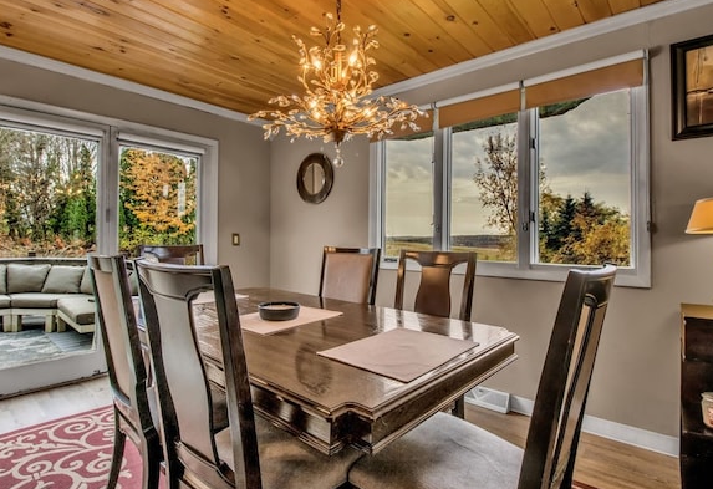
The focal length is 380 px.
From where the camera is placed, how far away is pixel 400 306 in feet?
7.42

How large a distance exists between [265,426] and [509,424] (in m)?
1.76

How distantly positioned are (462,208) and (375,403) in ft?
7.56

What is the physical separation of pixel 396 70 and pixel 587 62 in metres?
1.27

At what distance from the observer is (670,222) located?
6.82ft

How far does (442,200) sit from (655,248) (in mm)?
1361

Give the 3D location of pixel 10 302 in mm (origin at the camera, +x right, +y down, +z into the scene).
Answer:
(-2530, 428, 2744)

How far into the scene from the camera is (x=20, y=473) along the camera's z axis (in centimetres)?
181

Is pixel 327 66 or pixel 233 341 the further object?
pixel 327 66

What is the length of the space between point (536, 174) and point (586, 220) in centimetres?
43

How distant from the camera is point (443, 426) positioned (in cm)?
129

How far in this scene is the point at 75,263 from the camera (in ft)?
9.83

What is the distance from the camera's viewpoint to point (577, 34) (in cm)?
238

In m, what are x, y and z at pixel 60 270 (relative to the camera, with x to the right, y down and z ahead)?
(-2.32, 0.21, 2.95)

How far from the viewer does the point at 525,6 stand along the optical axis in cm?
214

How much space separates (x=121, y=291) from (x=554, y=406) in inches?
49.0

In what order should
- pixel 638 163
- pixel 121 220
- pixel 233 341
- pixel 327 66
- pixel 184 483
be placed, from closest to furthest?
pixel 233 341 < pixel 184 483 < pixel 327 66 < pixel 638 163 < pixel 121 220

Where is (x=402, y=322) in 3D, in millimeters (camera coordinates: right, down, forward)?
(197, 339, 1659)

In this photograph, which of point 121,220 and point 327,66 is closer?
point 327,66

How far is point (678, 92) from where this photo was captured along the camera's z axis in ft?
6.80

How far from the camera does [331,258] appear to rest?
2.59 meters

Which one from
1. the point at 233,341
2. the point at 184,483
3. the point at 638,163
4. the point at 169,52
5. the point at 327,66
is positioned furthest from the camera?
the point at 169,52
